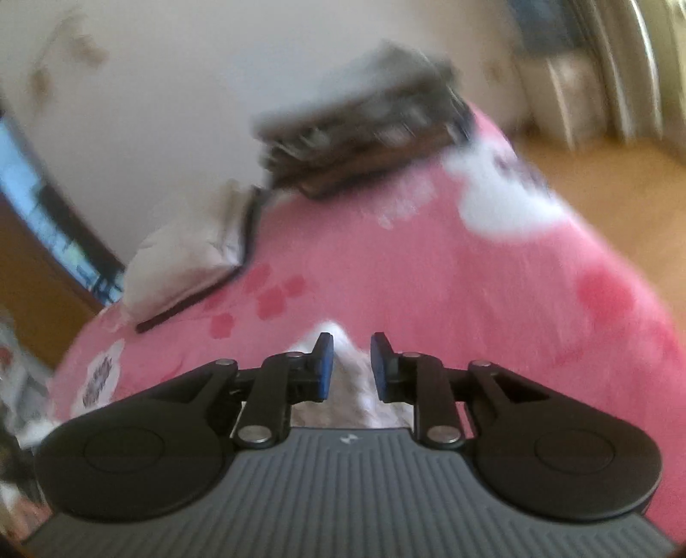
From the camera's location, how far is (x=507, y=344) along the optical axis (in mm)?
152

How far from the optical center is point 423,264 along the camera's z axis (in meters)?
0.230

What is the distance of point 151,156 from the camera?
4.006 ft

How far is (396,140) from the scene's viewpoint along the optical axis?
0.952 feet

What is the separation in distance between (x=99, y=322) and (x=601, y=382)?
1108 millimetres

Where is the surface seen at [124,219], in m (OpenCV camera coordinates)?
(-1.246, -0.281, 1.455)

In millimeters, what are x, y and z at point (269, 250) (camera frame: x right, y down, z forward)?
(-100, -25, 397)

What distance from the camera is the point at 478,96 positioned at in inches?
40.54

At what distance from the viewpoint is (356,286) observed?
0.840 feet

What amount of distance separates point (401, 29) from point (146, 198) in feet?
4.588

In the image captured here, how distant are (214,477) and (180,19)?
141.9 centimetres

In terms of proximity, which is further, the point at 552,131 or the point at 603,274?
the point at 552,131

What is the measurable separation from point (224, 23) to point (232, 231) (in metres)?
1.002

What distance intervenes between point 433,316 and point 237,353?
0.193 m

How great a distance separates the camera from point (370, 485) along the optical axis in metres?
0.045

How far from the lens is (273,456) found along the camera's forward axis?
0.052 metres

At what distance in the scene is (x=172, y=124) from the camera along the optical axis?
1127 mm

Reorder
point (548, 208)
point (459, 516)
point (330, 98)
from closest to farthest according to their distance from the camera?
point (459, 516)
point (548, 208)
point (330, 98)

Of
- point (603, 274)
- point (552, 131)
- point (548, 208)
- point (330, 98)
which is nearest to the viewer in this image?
point (603, 274)

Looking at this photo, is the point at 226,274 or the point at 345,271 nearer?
the point at 345,271

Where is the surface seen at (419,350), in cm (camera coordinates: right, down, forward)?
(4.3, 4.8, 18.3)

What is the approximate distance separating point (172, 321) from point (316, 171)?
0.308 metres
